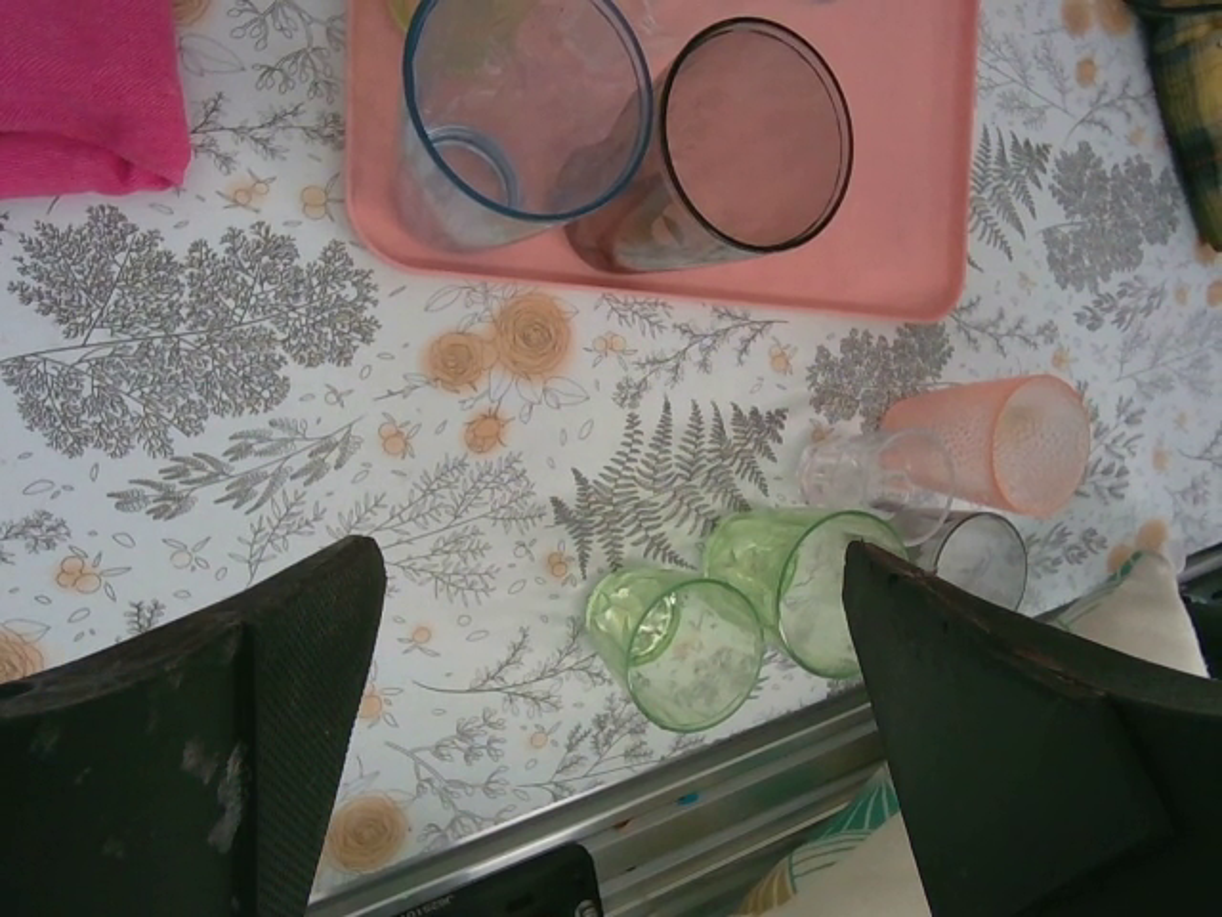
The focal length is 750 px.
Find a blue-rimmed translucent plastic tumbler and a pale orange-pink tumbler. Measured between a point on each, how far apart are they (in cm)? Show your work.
Blue-rimmed translucent plastic tumbler: pixel (516, 85), depth ~ 32.0 cm
Pale orange-pink tumbler: pixel (1016, 434), depth ~ 39.2 cm
Gap across the image ~ 29.5 cm
Depth gap = 39.2 - 32.0 = 7.2 cm
Distance = sqrt(gap across the image**2 + depth gap**2) = sqrt(29.5**2 + 7.2**2) = 30.4 cm
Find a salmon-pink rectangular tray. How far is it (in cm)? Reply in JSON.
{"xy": [888, 258], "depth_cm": 47.1}
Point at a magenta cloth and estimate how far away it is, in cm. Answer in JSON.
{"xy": [90, 90], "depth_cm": 28.0}
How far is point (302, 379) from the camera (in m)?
0.350
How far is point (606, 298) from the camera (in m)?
0.404
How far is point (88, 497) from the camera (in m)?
0.321
